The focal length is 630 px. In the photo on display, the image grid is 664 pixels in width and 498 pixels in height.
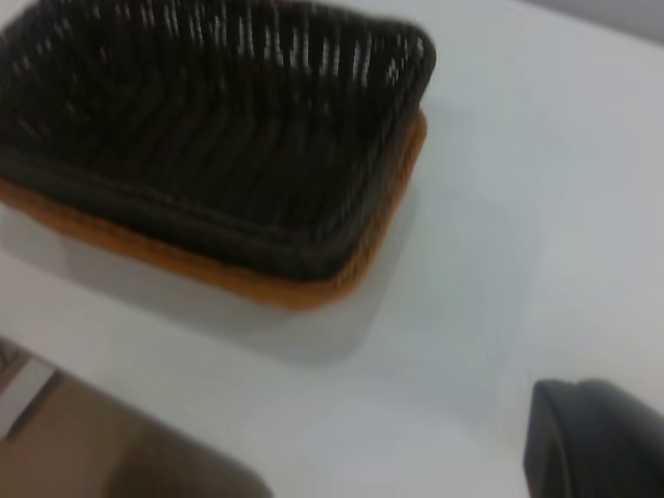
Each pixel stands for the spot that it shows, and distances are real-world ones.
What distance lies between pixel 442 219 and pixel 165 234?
224 mm

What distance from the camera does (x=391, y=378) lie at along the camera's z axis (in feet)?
1.406

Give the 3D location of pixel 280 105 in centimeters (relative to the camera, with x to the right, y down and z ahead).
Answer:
(-3.8, -12.5, 52.8)

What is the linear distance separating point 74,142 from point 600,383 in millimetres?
440

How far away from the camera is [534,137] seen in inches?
21.45

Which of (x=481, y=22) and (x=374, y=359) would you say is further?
(x=481, y=22)

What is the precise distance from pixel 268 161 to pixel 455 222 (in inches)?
6.24

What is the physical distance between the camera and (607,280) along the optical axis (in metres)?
0.472

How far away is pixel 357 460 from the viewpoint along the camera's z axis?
1.311 ft

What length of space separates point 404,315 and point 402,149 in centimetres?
12.1

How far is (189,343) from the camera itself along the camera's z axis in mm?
439

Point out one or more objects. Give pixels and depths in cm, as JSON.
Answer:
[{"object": "brown basket", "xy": [260, 285], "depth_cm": 38.1}, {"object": "black basket", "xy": [208, 136], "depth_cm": 52.6}]

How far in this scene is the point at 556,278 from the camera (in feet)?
1.547

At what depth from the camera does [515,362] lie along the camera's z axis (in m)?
0.436

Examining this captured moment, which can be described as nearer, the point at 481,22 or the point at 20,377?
the point at 20,377

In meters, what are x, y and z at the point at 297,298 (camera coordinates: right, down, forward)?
(-0.018, 0.026, 0.378)

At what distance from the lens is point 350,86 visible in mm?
491
